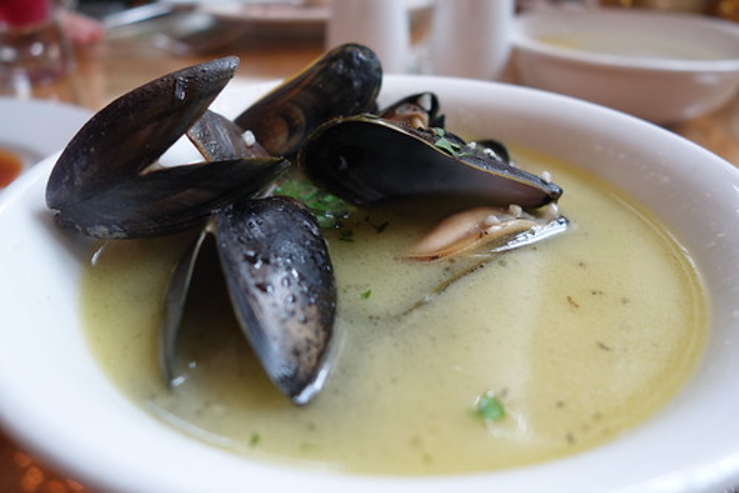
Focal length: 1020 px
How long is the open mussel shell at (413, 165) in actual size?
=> It's about 6.2 centimetres long.
